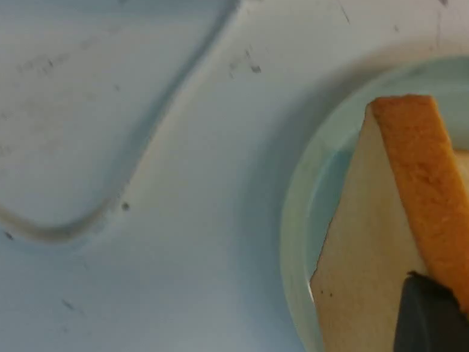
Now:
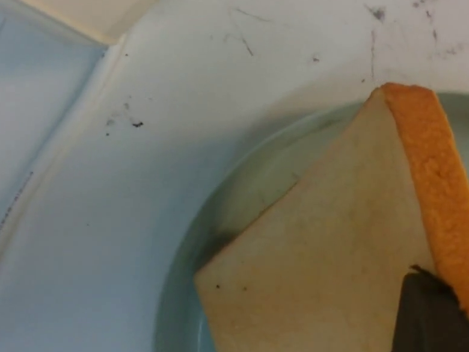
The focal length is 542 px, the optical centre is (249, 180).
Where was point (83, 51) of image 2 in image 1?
[214, 6]
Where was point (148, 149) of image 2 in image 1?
[265, 86]
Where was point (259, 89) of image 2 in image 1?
[353, 47]
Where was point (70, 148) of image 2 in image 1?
[199, 82]
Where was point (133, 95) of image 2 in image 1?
[253, 44]
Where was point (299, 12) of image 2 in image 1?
out of view
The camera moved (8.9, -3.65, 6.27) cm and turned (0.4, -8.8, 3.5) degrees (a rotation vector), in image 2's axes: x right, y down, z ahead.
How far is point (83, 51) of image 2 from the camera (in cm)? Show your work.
Match in image 1: (214, 6)
Lens distortion: small
Without the rotation = (214, 6) rotated by (-0.4, 8.8, -3.5) degrees = (287, 10)
Disparity in x = 287 - 83 = 204 px
Pixels from centre = 287 - 249 = 38 px
Depth = (focal length * move right - pixels from centre * move ahead) / disparity = (542 * 8.9 - 38 * 6.27) / 204 = (4823.8 - 238.26) / 204 = 4585.54 / 204 = 22.5 cm
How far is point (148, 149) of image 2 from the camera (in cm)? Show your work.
Match in image 1: (265, 86)
Lens distortion: small
Without the rotation = (265, 86) rotated by (-0.4, 8.8, -3.5) degrees = (343, 85)
Disparity in x = 343 - 148 = 195 px
Pixels from centre = 343 - 249 = 94 px
Depth = (focal length * move right - pixels from centre * move ahead) / disparity = (542 * 8.9 - 94 * 6.27) / 195 = (4823.8 - 589.38) / 195 = 4234.42 / 195 = 21.7 cm
